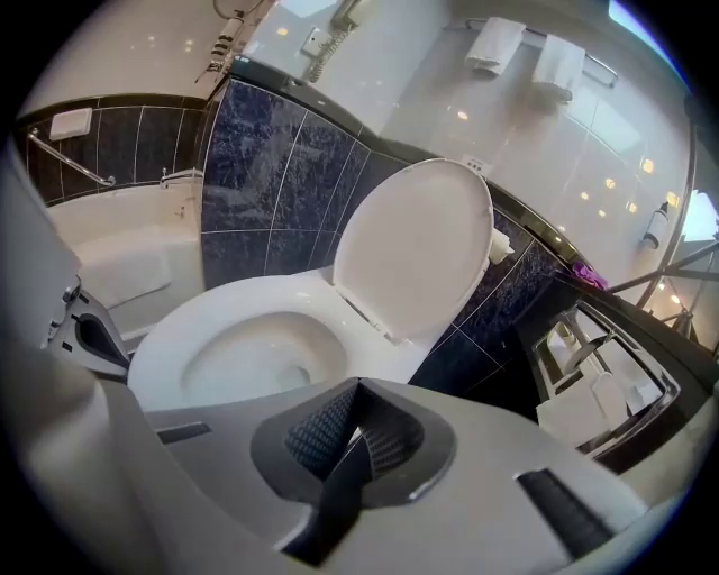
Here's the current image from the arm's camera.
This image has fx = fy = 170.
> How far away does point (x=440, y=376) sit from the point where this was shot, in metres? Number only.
0.656
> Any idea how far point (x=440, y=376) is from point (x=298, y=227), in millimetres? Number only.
869
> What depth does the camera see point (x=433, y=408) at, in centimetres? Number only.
6.5
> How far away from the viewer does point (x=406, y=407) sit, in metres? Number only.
0.071
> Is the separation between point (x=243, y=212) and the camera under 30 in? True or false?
true
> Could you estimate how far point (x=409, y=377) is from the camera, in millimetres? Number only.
371
